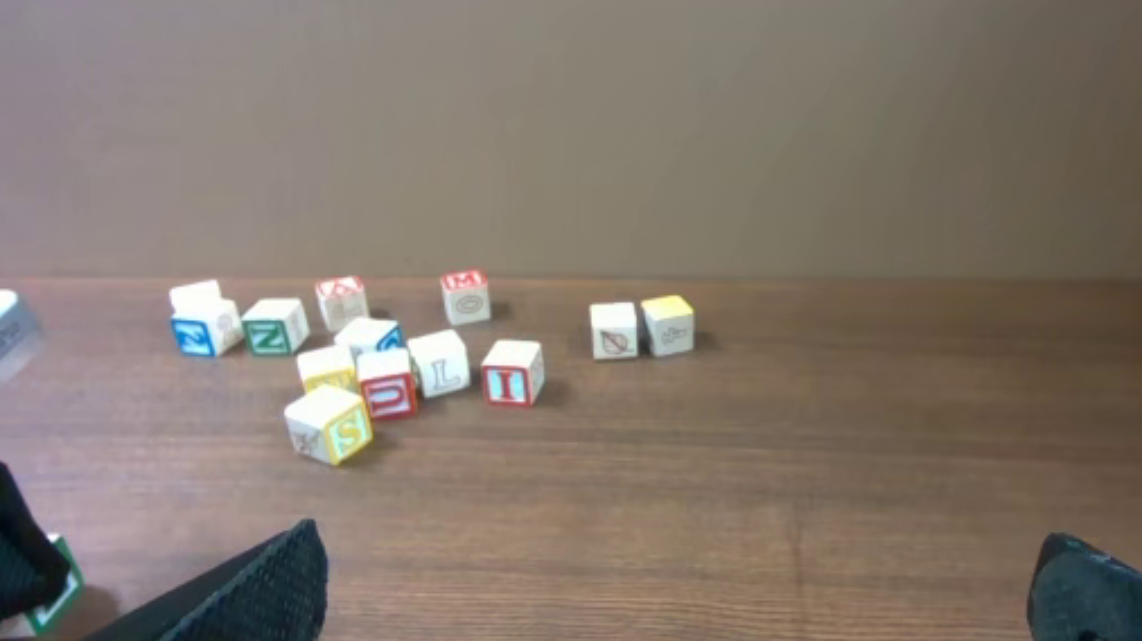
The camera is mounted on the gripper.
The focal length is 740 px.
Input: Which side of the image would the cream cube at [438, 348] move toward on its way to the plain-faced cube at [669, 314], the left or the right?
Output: right
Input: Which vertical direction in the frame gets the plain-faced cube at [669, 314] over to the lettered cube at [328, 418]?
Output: down
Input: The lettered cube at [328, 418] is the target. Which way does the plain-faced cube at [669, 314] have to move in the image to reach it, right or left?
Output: left
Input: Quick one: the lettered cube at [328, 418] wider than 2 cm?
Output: yes
